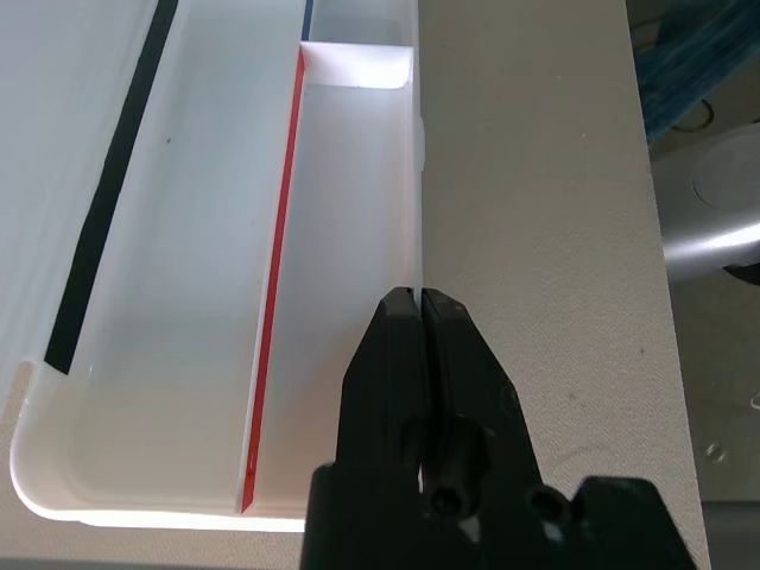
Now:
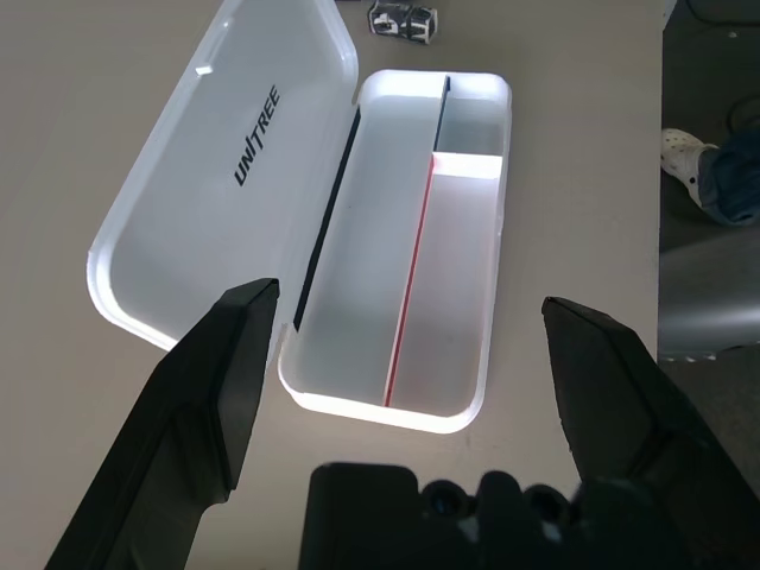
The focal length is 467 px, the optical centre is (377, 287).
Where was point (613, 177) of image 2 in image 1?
[573, 73]
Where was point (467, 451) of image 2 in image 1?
hidden
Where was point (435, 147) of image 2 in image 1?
[306, 40]
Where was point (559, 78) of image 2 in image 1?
out of view
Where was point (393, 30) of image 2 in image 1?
out of view
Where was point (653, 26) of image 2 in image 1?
out of view
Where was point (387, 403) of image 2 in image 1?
[253, 480]
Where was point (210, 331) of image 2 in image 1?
on the gripper
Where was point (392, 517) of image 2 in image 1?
on the gripper
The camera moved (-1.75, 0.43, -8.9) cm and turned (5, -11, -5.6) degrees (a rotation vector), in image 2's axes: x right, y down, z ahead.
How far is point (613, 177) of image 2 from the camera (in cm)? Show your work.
In image 1: (573, 73)
Lens distortion: small
Corrected for the turn = (573, 73) rotated by (-5, 11, 5.6) degrees = (700, 126)
Parallax in x = 700 − 613 = 87 px
Pixels from centre = 700 − 377 = 323 px
Depth = (focal length × move right − pixels from centre × move ahead) / parallax = (467 × (-1.75) − 323 × (-8.9)) / 87 = (-817.25 − (-2874.7)) / 87 = 2057.45 / 87 = 23.6 cm
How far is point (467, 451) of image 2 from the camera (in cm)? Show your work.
In image 1: hidden, so can't triangulate
Estimated depth ≈ 18.4 cm
